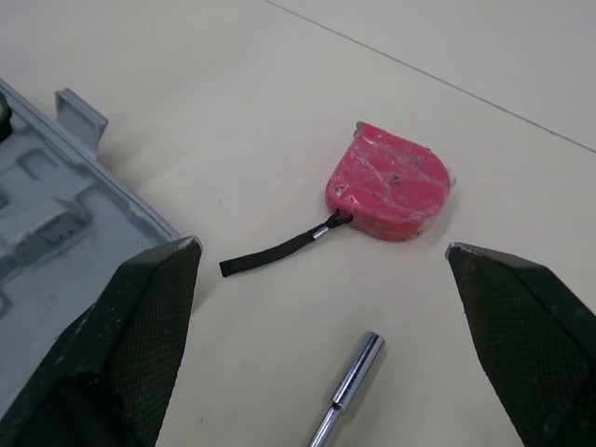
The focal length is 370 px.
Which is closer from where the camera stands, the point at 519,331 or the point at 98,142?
the point at 519,331

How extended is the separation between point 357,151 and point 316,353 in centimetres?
10.8

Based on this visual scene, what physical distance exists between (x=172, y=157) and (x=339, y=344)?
0.460 feet

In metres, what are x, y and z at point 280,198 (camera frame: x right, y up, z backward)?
(-0.010, 0.014, -0.198)

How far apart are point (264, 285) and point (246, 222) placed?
0.037 metres

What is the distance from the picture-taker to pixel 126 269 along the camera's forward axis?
7.2 centimetres

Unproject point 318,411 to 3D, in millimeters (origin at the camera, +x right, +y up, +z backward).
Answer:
(8, -73, -140)

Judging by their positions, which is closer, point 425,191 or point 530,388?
point 530,388

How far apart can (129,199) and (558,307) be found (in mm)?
172

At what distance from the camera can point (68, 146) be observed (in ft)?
0.643

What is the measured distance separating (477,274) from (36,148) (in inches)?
9.18

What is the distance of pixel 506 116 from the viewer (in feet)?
0.782

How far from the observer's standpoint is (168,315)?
76mm

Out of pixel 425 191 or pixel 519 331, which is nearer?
pixel 519 331

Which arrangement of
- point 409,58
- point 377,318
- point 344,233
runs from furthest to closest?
point 409,58 > point 344,233 > point 377,318

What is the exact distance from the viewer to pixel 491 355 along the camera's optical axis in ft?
0.266

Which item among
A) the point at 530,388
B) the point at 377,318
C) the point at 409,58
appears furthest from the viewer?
the point at 409,58

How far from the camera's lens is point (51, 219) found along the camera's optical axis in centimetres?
16.9

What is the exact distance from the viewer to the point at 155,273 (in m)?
0.070

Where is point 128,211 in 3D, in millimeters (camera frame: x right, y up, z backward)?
(-84, 6, -179)

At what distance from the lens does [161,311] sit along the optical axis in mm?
72

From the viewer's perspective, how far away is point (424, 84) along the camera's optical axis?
0.257 metres

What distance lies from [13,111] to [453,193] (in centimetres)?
26.3
